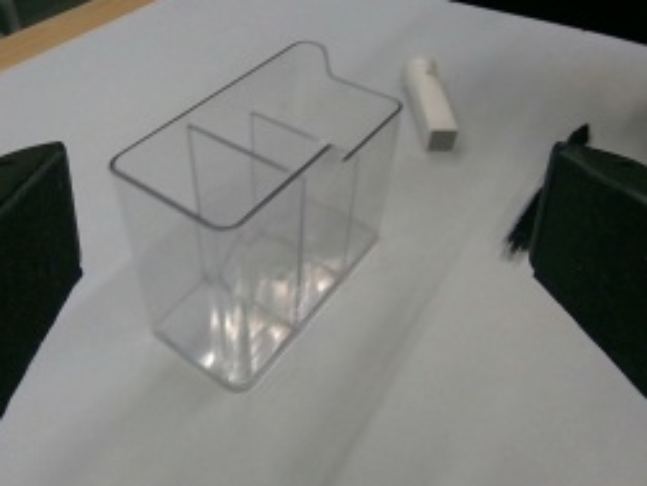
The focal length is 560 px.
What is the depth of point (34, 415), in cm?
24.1
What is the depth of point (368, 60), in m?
0.47
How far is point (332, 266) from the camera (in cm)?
26.6
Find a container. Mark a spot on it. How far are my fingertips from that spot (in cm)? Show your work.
Where the fingertips would meet: pixel (316, 205), depth: about 11.2 cm
Container: pixel (252, 183), depth: about 24.1 cm
Forward = object depth - fingertip depth = 24.1 - 11.2 = 12.9 cm
Right of the fingertips: about -1.6 cm
Down from the fingertips: about -0.7 cm
Straight-line distance = sqrt(forward^2 + right^2 + down^2) = sqrt(12.9^2 + (-1.6)^2 + (-0.7)^2) = 13.0 cm
